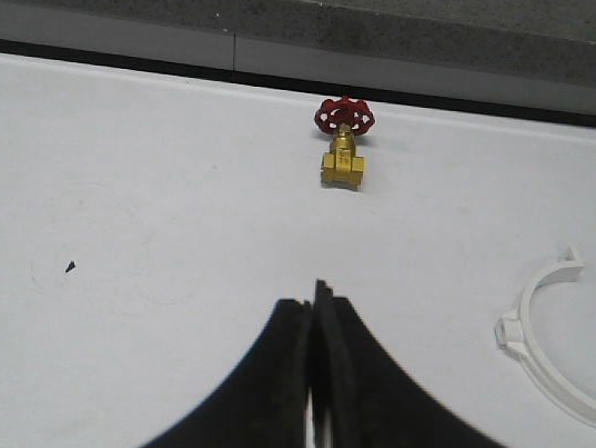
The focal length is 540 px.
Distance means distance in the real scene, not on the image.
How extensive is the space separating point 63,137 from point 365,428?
452 millimetres

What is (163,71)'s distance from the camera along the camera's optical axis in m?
0.532

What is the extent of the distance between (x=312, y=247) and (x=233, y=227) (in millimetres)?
63

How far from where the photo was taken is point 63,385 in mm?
333

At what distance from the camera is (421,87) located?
1.740 feet

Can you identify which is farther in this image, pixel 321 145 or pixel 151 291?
pixel 321 145

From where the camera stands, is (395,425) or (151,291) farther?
(151,291)

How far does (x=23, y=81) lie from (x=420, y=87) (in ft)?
1.210

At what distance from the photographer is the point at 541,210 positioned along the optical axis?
46.6 cm

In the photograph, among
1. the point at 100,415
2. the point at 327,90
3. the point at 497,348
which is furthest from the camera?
the point at 327,90

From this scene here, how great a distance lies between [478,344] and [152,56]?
0.388m

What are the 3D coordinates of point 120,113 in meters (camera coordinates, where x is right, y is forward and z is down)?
(-0.157, 0.485, -0.097)

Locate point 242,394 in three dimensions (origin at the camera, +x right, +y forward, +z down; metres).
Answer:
(-0.008, 0.081, 0.025)

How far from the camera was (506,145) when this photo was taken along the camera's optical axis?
516 millimetres

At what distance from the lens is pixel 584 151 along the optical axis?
1.711ft

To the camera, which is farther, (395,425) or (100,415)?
(100,415)

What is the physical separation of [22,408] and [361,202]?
27.6 cm

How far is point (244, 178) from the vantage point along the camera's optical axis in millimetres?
454

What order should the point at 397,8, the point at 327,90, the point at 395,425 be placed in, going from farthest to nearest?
the point at 327,90
the point at 397,8
the point at 395,425

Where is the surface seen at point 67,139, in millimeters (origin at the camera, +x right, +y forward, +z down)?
(-192, 459, -70)

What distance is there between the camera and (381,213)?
44.5 cm

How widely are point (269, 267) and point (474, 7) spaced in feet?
0.981

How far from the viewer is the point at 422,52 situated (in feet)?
1.608
